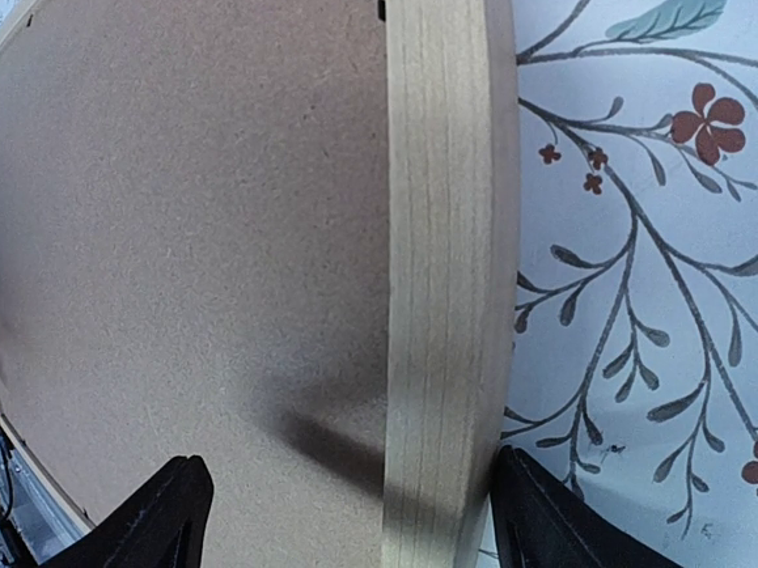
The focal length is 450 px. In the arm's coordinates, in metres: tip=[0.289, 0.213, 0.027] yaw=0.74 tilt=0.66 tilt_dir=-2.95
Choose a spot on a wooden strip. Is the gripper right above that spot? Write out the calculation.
Wooden strip: at (453, 155)
Going straight down, the gripper lands at: (375, 455)
Gap right in the image ≈ 0.022 m
Gap up in the image ≈ 0.070 m
Image right, in the arm's axes = (cos(yaw), sin(yaw)) = (cos(0.74), sin(0.74)) = (0.738, 0.674)
Image up, in the arm's axes = (-sin(yaw), cos(yaw)) = (-0.674, 0.738)
Move = gap right × image right + gap up × image up = 0.022 × (0.738, 0.674) + 0.070 × (-0.674, 0.738) = (-0.031, 0.066) m
Goal = tip + move = (0.289, 0.213) + (-0.031, 0.066) = (0.258, 0.279) m
Length of the move = √((-0.031)² + 0.066²) = 0.073 m
Lined up (within 0.02 m)? 0.073 ≥ 0.02, so no
